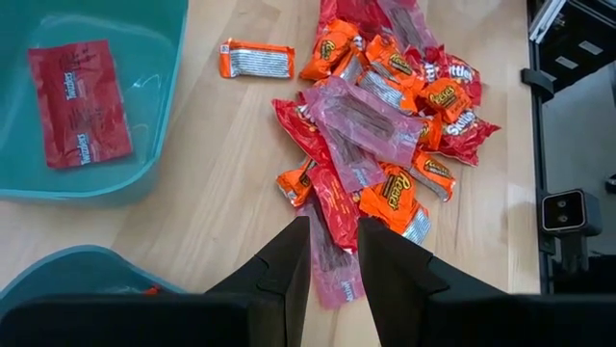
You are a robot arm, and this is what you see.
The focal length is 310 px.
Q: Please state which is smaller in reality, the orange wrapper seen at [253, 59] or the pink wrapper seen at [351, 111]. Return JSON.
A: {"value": "orange wrapper"}
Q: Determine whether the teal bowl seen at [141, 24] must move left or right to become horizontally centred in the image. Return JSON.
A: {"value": "right"}
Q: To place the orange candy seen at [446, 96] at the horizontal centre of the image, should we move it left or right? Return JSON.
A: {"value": "left"}
